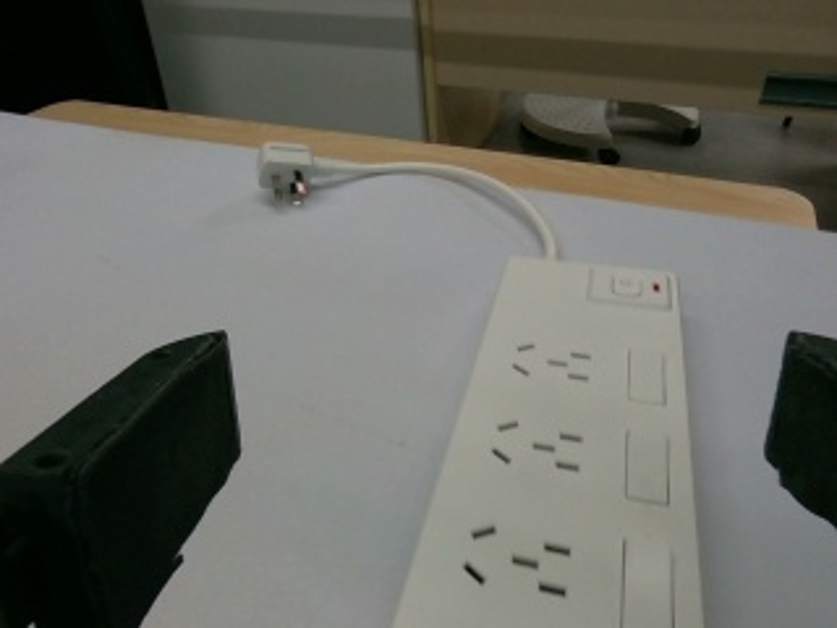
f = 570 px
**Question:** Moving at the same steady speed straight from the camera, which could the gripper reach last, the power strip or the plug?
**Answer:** The plug.

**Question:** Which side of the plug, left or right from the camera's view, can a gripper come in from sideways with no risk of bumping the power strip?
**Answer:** Left.

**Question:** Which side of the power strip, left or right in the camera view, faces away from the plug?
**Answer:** Right.

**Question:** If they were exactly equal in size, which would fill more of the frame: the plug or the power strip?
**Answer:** The power strip.

